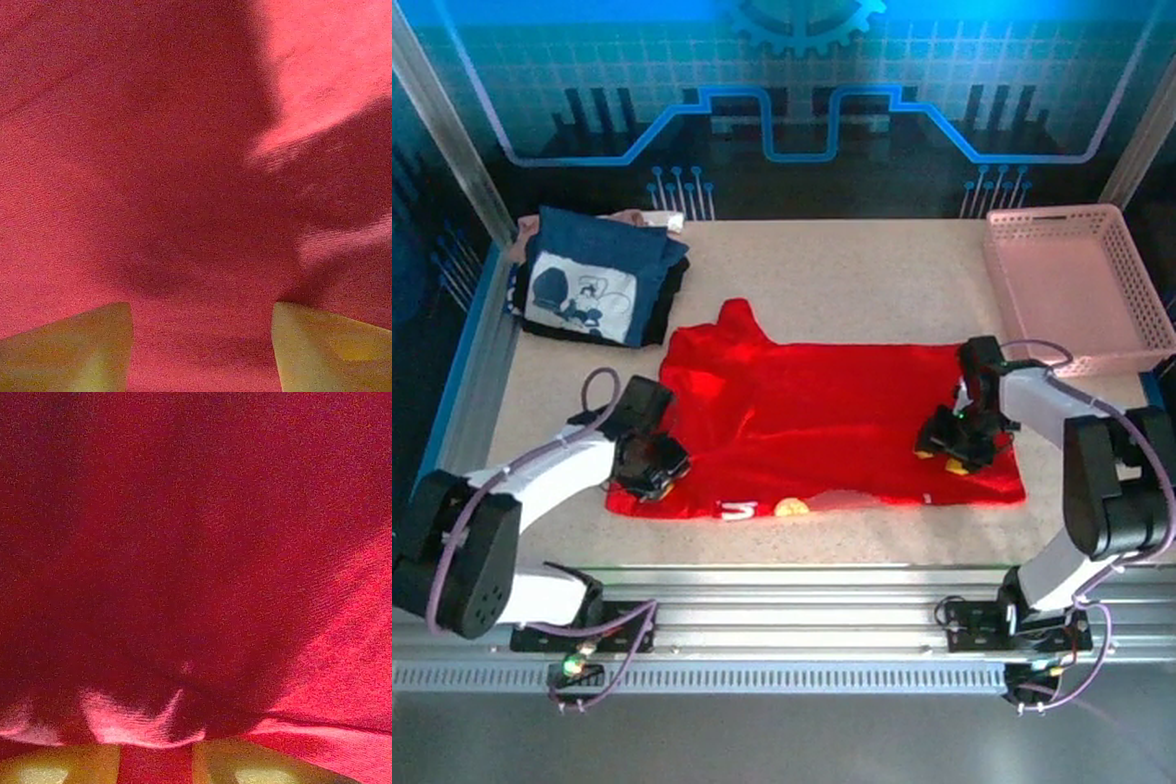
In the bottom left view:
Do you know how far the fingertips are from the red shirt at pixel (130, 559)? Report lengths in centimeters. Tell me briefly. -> About 5.4 centimeters straight-line.
